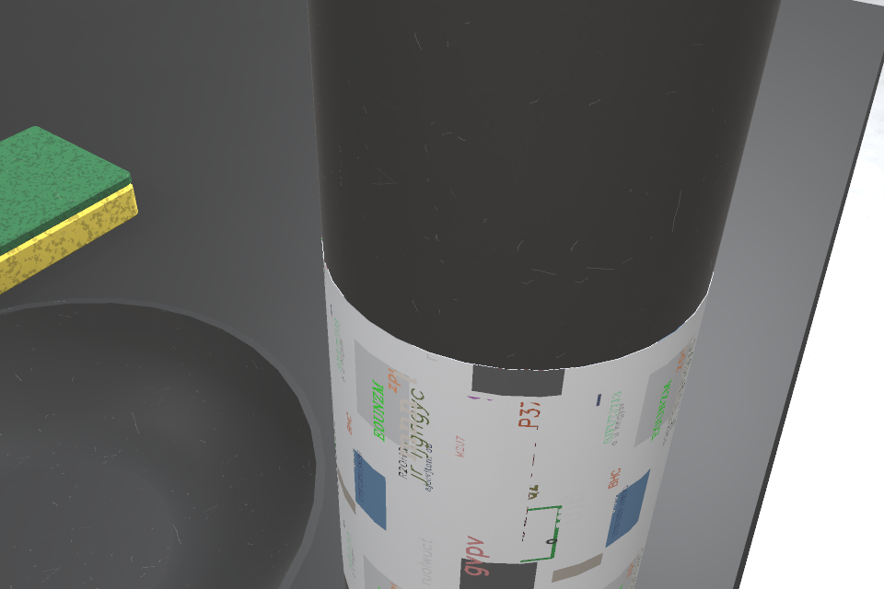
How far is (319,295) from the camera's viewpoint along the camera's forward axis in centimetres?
45.1

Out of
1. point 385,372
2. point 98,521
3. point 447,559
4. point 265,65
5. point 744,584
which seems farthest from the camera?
point 744,584

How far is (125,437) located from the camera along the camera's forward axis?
37.6 centimetres

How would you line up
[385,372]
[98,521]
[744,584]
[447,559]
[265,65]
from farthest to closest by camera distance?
1. [744,584]
2. [265,65]
3. [98,521]
4. [447,559]
5. [385,372]

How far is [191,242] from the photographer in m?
0.48

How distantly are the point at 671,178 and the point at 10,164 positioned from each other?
0.40m

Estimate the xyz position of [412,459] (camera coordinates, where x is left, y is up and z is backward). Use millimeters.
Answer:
(6, -36, -220)

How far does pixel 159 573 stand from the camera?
0.33 meters

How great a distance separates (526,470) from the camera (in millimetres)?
213

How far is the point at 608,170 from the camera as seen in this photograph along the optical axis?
0.545ft

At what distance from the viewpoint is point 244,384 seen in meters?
0.37

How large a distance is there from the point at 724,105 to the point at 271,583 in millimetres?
204

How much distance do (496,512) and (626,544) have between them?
0.05 meters

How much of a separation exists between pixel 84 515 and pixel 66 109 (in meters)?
0.30

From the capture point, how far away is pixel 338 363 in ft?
0.75

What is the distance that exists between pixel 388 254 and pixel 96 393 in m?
0.23

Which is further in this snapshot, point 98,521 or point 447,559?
point 98,521

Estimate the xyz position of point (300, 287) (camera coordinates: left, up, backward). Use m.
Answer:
(0.064, 0.003, -0.455)

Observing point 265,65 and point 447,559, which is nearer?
point 447,559

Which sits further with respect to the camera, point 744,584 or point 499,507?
point 744,584

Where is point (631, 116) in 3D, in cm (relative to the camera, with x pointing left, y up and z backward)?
(-3.0, 2.9, -16.0)

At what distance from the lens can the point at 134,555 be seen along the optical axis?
1.107ft
